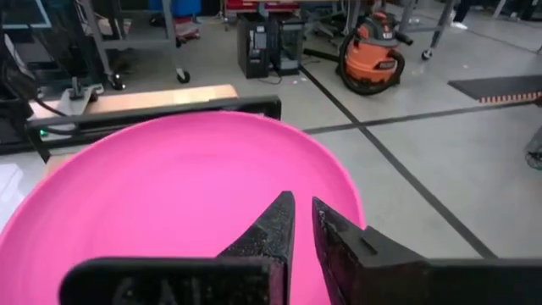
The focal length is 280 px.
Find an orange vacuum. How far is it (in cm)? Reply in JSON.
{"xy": [371, 60], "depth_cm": 246.0}
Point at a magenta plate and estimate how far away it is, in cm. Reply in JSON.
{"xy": [164, 191], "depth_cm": 20.0}
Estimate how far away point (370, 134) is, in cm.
204.4
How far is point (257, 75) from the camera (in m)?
2.713
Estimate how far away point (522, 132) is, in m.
2.172
